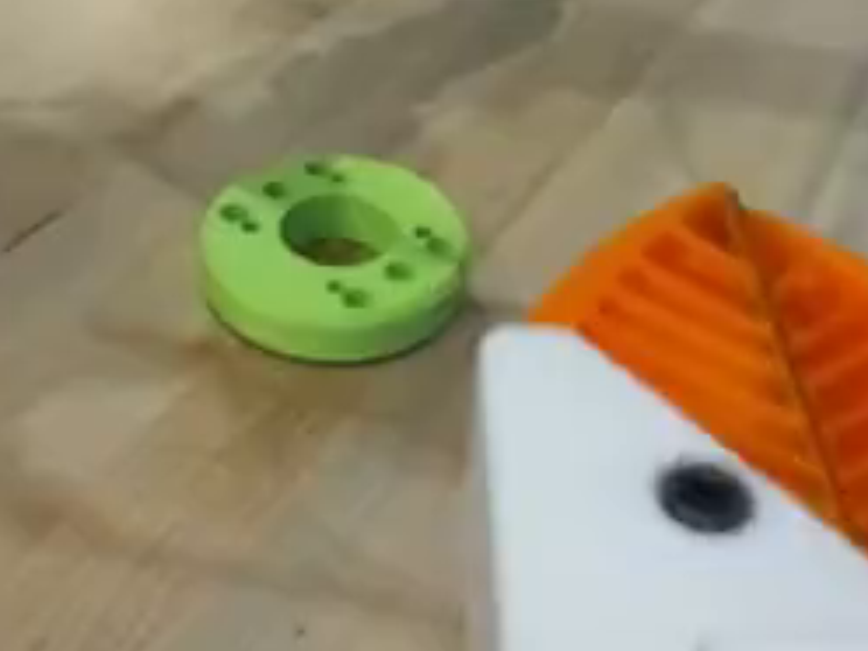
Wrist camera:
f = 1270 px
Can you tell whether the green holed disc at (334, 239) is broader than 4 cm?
Yes.
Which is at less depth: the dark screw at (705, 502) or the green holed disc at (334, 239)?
The dark screw.
